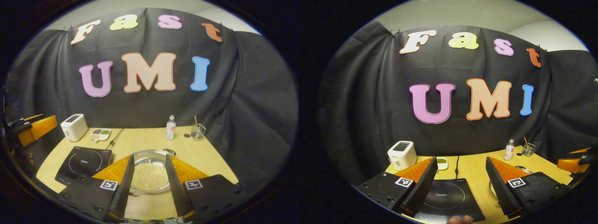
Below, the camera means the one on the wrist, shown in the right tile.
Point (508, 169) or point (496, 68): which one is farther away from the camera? point (496, 68)
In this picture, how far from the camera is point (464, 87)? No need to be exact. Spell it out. twenty-four inches
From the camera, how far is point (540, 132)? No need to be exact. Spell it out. twenty-seven inches
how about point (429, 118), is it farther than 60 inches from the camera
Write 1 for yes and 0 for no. 0
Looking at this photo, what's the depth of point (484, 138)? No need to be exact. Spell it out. twenty-seven inches
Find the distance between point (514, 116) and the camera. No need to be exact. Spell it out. twenty-five inches
